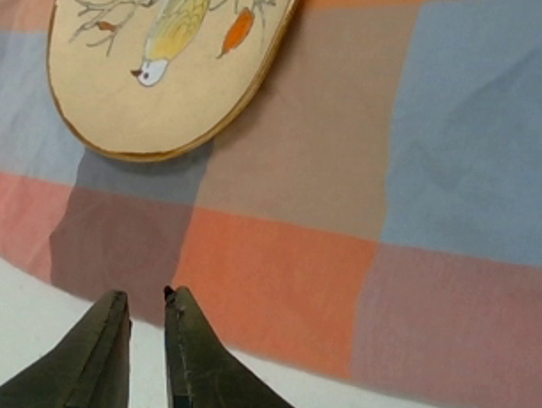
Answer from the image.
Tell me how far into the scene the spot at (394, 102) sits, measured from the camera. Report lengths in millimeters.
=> about 300 mm
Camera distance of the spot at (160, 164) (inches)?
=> about 14.9 in
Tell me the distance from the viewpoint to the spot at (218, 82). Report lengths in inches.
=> about 14.3 in
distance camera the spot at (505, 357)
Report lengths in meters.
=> about 0.249 m
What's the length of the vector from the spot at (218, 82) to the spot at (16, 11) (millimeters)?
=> about 212 mm
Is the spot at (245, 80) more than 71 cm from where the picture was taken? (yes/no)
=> no
